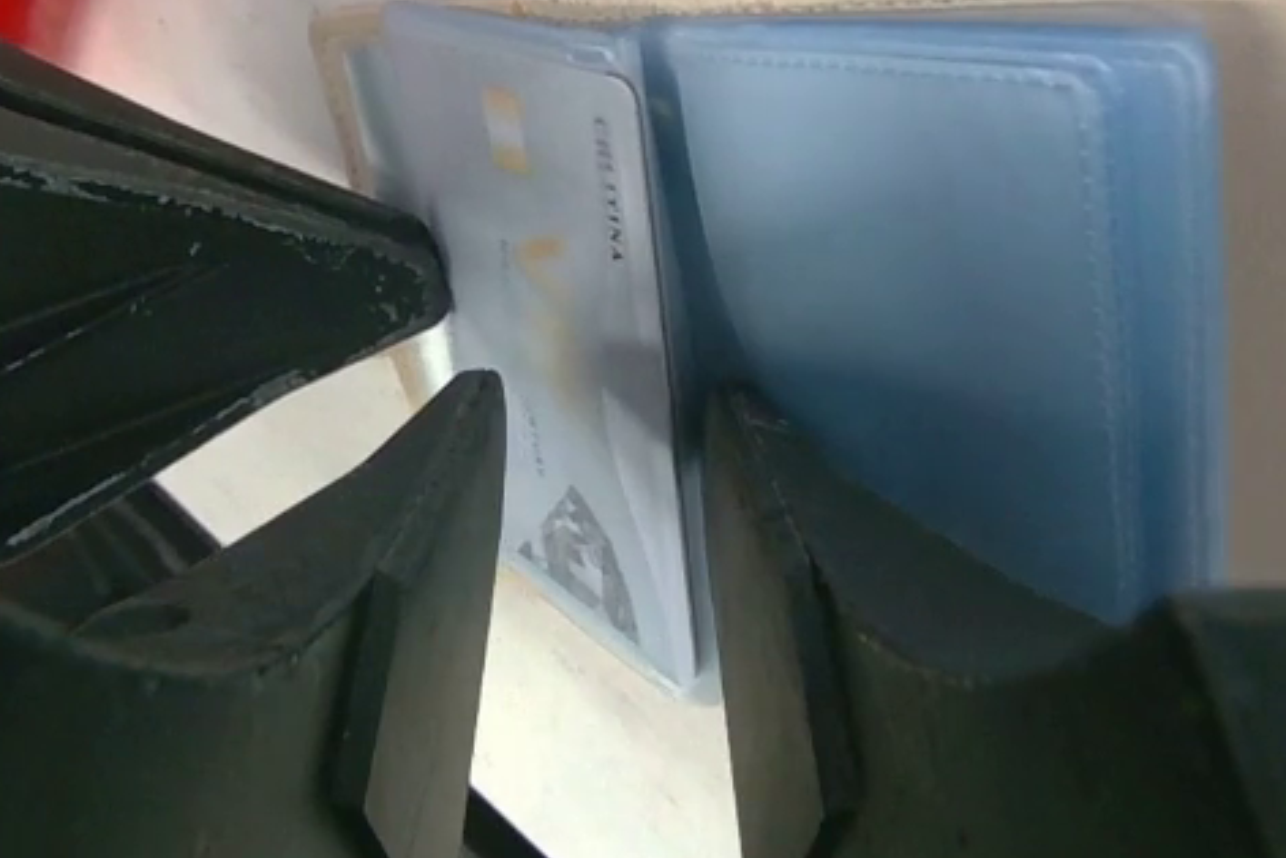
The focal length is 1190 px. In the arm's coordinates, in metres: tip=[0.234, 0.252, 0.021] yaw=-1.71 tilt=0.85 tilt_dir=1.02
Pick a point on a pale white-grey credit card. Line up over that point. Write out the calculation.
Pale white-grey credit card: at (502, 118)
Going straight down, the gripper lands at: (633, 379)
Error right in the picture ≈ -0.027 m
Error up in the picture ≈ 0.027 m
Picture right, in the arm's axes = (cos(yaw), sin(yaw)) = (cos(-1.71), sin(-1.71)) = (-0.139, -0.990)
Picture up, in the arm's axes = (-sin(yaw), cos(yaw)) = (0.990, -0.139)
Move = error right × picture right + error up × picture up = -0.027 × (-0.139, -0.990) + 0.027 × (0.990, -0.139) = (0.030, 0.023) m
New position = tip + move = (0.234, 0.252) + (0.030, 0.023) = (0.264, 0.275) m
Distance to move = √(0.030² + 0.023²) = 0.038 m
Already lined up (within 0.02 m)? 0.038 ≥ 0.02, so no
